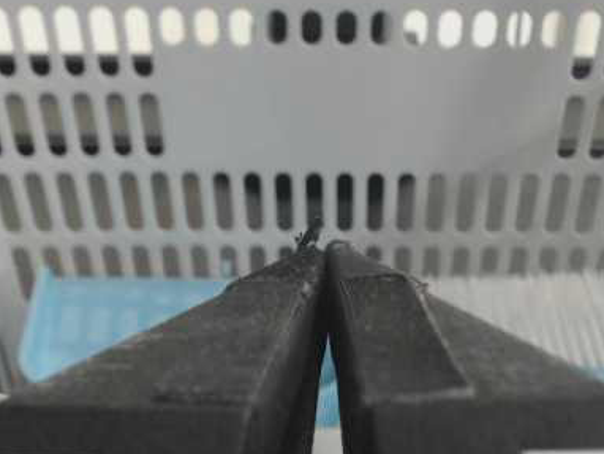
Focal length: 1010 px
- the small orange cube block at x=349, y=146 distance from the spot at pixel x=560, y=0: small orange cube block not visible
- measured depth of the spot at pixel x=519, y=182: 0.516 m
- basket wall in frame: 1
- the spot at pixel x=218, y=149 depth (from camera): 0.519 m
